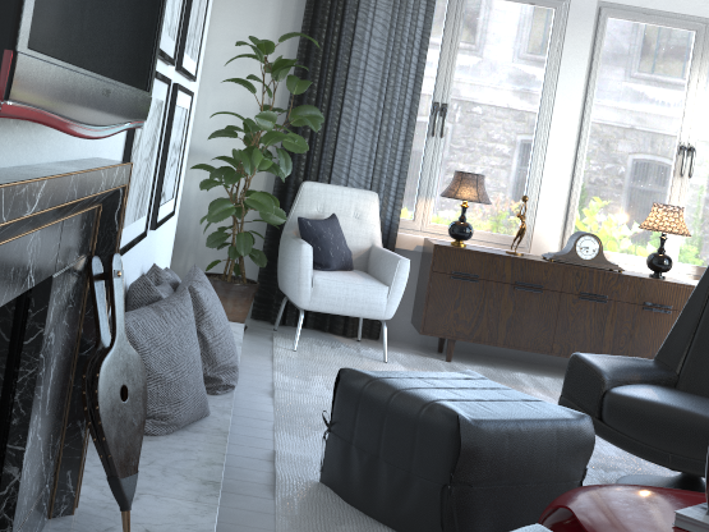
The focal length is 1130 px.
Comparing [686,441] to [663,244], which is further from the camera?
[663,244]

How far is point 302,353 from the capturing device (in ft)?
18.5

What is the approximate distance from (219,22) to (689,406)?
11.6ft

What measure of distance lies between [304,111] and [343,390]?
8.68ft

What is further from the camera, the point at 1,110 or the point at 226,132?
the point at 226,132

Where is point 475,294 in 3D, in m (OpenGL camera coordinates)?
(0.63, -0.14, -6.05)

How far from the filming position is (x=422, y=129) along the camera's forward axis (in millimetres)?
6450

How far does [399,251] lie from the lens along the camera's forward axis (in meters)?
6.49

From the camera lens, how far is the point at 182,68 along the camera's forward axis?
3898 mm

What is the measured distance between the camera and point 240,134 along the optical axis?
6.36 metres

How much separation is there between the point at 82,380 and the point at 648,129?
4.93 meters

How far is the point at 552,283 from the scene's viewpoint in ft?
19.9

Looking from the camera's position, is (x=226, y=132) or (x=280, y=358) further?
(x=226, y=132)

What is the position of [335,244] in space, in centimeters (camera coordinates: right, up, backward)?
(-10, 11, -585)

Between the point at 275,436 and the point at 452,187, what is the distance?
2.44 m

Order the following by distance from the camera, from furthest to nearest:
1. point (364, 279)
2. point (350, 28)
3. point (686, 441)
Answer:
1. point (350, 28)
2. point (364, 279)
3. point (686, 441)

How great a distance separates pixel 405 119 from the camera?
20.7ft

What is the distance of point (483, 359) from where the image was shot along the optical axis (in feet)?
21.0

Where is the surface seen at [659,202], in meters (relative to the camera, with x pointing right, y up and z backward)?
(1.74, 0.37, -6.60)

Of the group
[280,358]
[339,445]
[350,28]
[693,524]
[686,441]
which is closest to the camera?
[693,524]

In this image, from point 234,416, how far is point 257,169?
177 centimetres

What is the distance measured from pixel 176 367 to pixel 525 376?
317cm

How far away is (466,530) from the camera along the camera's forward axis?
10.3 ft
